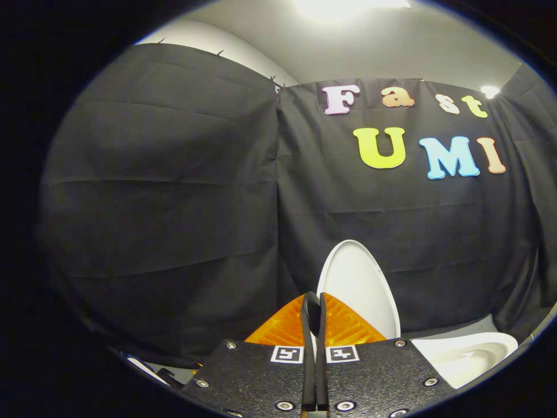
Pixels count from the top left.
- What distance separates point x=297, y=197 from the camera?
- about 102.3 centimetres
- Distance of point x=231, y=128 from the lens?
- about 87.5 centimetres
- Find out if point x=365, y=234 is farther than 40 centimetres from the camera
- yes
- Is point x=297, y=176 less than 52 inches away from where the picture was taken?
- yes
